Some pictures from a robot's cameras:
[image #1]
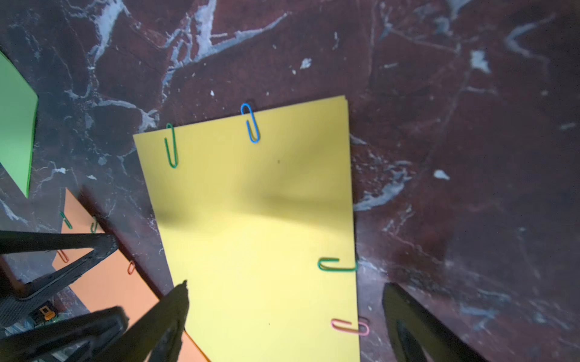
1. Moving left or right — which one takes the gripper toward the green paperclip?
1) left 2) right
1
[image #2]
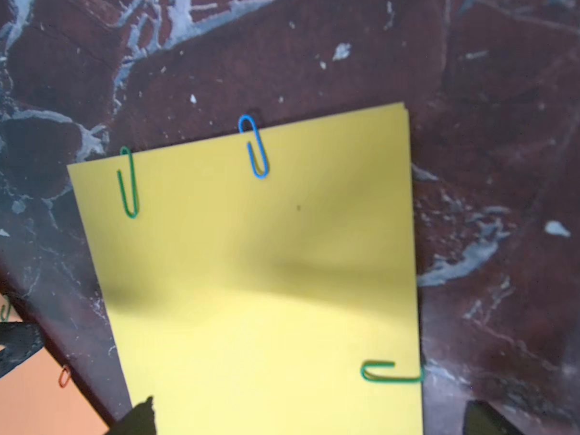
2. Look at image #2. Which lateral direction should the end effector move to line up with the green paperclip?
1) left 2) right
1
